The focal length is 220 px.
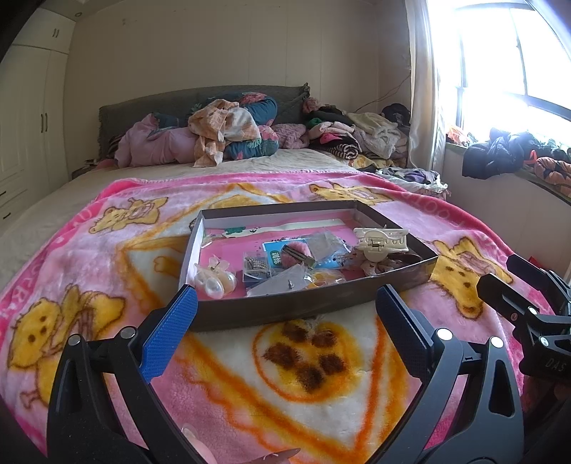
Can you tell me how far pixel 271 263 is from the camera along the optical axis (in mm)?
286

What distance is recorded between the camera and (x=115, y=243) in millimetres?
307

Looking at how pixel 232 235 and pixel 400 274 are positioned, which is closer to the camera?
pixel 400 274

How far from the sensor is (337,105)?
2139 mm

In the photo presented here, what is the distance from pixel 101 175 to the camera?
3.379ft

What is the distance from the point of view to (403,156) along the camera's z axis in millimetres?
1604

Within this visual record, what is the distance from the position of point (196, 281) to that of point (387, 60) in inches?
107.81

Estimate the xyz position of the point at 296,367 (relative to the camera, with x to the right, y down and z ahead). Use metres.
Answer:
(0.009, 0.115, 0.153)

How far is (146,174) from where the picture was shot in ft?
3.079

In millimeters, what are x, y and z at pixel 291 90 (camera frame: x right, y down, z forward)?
(65, -1337, 1865)

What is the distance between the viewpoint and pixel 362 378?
144mm

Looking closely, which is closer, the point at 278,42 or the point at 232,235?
the point at 232,235

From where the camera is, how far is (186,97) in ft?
5.379

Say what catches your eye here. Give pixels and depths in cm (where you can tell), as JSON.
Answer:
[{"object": "pink cartoon blanket", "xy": [303, 375], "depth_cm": 14.7}, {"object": "shallow dark box", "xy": [286, 309], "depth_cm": 19.2}, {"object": "pink fuzzy clip", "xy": [296, 252], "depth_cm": 26.2}, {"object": "window sill", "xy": [528, 175]}]

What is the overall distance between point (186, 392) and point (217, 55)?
2496 millimetres

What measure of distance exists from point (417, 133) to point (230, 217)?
183.7cm

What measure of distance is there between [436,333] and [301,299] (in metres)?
0.138

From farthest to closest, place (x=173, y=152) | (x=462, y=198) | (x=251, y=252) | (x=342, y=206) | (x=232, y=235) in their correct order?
(x=462, y=198) > (x=173, y=152) > (x=342, y=206) > (x=232, y=235) > (x=251, y=252)
